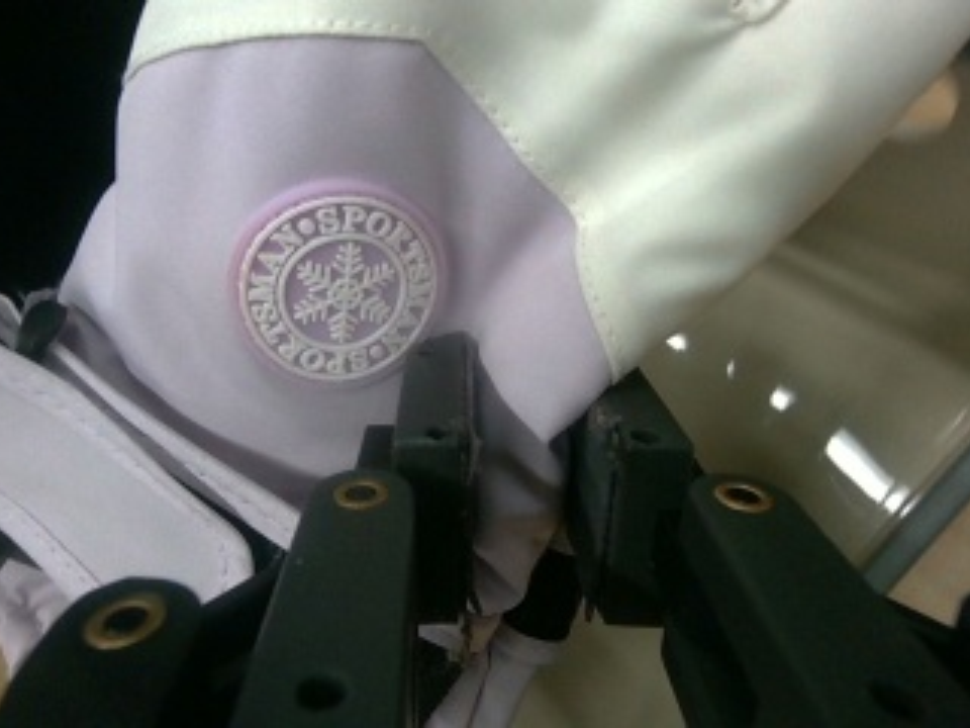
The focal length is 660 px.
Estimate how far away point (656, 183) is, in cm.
8.1
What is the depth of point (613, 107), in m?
0.081
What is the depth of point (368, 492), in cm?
7.4
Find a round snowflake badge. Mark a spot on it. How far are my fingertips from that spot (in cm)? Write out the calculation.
Where the fingertips would meet: at (499, 414), depth: about 11.2 cm
Round snowflake badge: at (337, 271), depth: about 8.9 cm
Ahead = object depth - fingertip depth = 8.9 - 11.2 = -2.3 cm
Right of the fingertips: about -2.4 cm
Down from the fingertips: about -2.1 cm
Total distance = sqrt(ahead^2 + right^2 + down^2) = sqrt((-2.3)^2 + (-2.4)^2 + (-2.1)^2) = 3.9 cm
